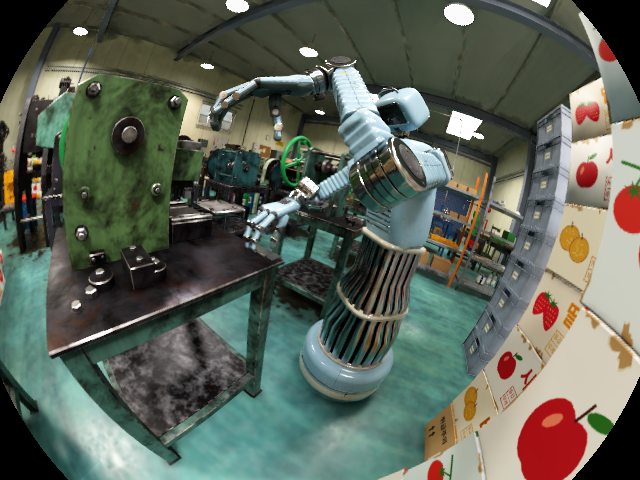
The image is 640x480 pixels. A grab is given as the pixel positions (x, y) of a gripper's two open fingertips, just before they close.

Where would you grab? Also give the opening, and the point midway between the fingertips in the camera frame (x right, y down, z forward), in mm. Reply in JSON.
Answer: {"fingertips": [[81, 291], [116, 276]], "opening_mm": 85, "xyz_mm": [-403, 80, 223]}

